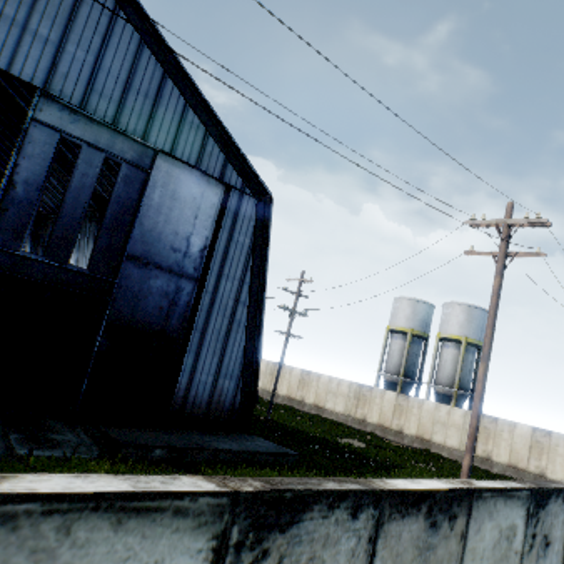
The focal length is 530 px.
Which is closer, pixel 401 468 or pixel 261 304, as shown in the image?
pixel 261 304

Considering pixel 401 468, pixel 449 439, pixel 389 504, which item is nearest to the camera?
pixel 389 504

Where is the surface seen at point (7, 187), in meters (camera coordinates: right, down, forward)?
(-8.83, -3.12, 18.06)

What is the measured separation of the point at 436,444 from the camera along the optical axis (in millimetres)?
39299

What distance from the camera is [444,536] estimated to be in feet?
13.0

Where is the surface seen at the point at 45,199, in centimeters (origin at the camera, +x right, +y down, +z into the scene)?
(-1848, -668, 4379)

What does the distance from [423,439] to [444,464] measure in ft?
24.7

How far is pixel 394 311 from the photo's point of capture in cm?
5216

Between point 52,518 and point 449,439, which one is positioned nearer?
point 52,518

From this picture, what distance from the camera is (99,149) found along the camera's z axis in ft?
65.3

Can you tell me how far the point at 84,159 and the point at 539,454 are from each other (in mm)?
31876

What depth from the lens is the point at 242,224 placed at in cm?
2469

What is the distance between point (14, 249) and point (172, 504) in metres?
18.1

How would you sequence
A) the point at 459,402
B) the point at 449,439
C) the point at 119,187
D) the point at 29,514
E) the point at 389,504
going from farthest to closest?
1. the point at 459,402
2. the point at 449,439
3. the point at 119,187
4. the point at 389,504
5. the point at 29,514

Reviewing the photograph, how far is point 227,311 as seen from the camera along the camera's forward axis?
80.3 ft

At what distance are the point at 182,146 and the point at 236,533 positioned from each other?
21232mm

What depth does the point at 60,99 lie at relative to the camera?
62.3 feet

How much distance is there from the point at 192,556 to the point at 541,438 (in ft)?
122

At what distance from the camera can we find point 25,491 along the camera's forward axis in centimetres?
199

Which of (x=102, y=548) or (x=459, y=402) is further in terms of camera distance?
(x=459, y=402)

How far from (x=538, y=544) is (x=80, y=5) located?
21117 millimetres

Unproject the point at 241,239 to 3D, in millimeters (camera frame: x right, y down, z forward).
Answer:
(-1765, -2009, 24685)

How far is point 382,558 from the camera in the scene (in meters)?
3.45
